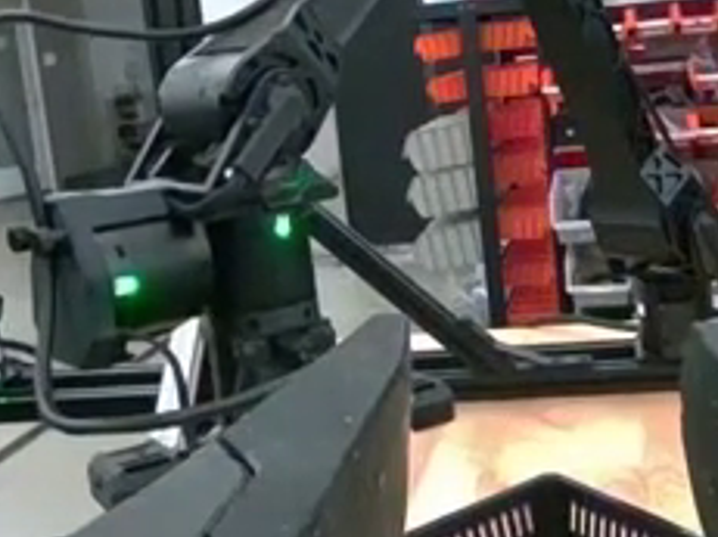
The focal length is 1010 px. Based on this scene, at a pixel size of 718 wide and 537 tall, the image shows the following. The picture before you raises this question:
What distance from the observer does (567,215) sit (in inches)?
86.57

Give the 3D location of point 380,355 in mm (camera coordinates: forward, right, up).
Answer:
(94, 2, -8)

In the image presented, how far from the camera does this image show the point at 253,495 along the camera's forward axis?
69mm

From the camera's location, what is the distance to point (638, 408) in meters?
0.690

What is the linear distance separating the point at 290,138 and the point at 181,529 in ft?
1.370

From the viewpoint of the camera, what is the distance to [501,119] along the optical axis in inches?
93.14

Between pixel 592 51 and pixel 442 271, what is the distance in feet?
7.017

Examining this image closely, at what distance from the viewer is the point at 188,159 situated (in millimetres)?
478

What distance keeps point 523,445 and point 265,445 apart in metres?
0.599

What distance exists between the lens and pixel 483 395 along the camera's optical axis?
0.747 meters

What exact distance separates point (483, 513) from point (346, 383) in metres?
0.409

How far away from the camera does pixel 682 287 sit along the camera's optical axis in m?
0.711

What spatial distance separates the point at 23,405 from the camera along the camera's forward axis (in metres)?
0.838

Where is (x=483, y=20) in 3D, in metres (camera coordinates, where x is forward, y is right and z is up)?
(2.370, 0.302, 0.597)

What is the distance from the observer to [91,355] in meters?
0.459

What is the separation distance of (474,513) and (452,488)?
13.7 centimetres

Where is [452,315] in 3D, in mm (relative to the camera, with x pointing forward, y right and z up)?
(761, 72, -34)
